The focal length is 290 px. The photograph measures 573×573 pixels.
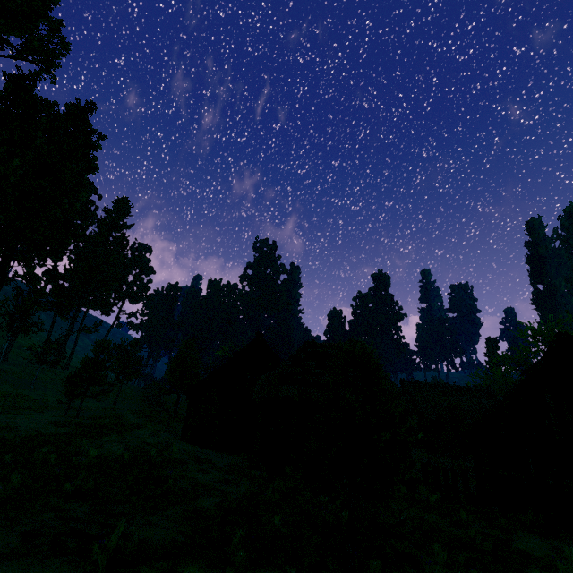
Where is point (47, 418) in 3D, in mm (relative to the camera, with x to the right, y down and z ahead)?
(-13715, 7591, 16469)

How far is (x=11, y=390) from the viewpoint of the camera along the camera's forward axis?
2884 cm

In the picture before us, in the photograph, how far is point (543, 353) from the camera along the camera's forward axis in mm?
33688

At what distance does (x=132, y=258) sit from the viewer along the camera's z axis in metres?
64.7

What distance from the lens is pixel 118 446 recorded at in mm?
11562

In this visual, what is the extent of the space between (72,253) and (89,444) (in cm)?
4734

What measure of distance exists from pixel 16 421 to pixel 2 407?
15.0 metres

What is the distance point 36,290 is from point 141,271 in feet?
122

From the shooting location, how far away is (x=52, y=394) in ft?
108

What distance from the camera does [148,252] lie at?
220 feet

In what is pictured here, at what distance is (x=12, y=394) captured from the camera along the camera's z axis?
1065 inches

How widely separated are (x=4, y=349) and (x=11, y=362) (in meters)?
4.92

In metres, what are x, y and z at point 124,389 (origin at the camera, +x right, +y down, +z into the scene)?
(-26.93, 17.09, 47.75)

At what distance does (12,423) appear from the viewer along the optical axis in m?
14.1

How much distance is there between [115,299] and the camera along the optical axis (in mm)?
51812

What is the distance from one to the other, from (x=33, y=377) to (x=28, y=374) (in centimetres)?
82

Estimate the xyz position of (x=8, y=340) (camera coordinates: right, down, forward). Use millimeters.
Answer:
(-35932, 7001, 37031)
